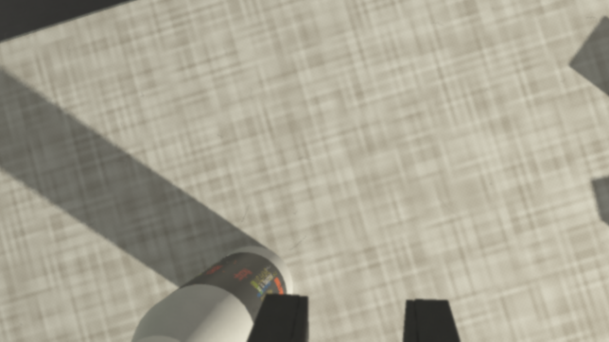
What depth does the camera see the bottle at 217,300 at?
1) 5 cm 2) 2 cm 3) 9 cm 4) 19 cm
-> 4
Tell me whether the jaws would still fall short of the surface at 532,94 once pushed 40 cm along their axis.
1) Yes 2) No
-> 2
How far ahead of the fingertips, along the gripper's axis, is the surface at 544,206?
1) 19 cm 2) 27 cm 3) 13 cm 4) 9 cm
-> 3
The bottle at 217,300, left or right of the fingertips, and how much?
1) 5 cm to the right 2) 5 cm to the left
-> 2
